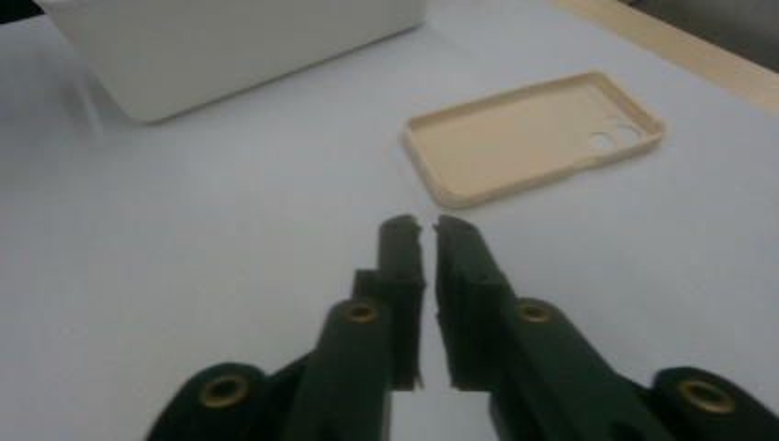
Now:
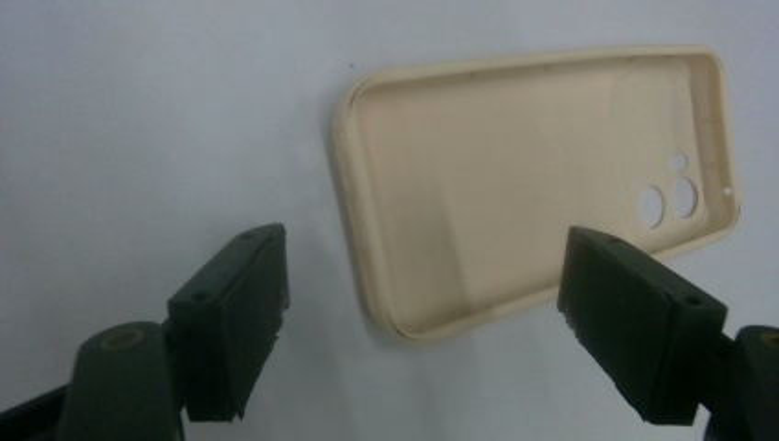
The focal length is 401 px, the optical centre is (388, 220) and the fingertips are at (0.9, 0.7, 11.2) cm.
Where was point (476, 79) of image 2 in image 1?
[467, 111]
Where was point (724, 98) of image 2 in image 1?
[619, 83]
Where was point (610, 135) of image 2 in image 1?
[556, 123]
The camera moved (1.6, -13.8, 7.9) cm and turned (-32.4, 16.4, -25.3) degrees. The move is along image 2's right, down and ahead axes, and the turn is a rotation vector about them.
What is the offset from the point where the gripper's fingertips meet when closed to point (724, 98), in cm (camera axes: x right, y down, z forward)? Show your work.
In image 1: (619, 83)
Lens distortion: small
With the camera's turn undone = (619, 83) rotated by (32.4, -16.4, 25.3) degrees = (628, -76)
Shift in y = -76 - 98 = -174 px
Pixels from centre = -76 - 220 = -296 px
Depth = (focal length × move down - pixels from centre × move ahead) / shift = (401 × (-13.8) - (-296) × 7.9) / (-174) = (-5533.8 - (-2338.4)) / (-174) = -3195.4 / (-174) = 18.4 cm
Right of the camera ≈ 15.6 cm
Down from the camera ≈ -5.6 cm
From the fingertips = (right, down, depth) - fingertips = (15.6, -5.6, 18.4) - (0.9, 0.7, 11.2) = (14.7, -6.3, 7.2) cm
Between the fingers? no
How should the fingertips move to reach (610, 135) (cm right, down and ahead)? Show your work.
In image 1: (556, 123)
Lens distortion: small
With the camera's turn undone = (556, 123) rotated by (32.4, -16.4, 25.3) degrees = (546, -69)
Shift in y = -69 - 135 = -204 px
Pixels from centre = -69 - 220 = -289 px
Depth = (focal length × move down - pixels from centre × move ahead) / shift = (401 × (-13.8) - (-289) × 7.9) / (-204) = (-5533.8 - (-2283.1)) / (-204) = -3250.7 / (-204) = 15.9 cm
Right of the camera = (x - centre x) × depth / focal length = (610 - 388) × 15.9 / 401 = 8.8 cm
Down from the camera = (y - centre y) × depth / focal length = (135 - 220) × 15.9 / 401 = -3.4 cm
From the fingertips = (right, down, depth) - fingertips = (8.8, -3.4, 15.9) - (0.9, 0.7, 11.2) = (7.9, -4.1, 4.7) cm
Between the fingers? no
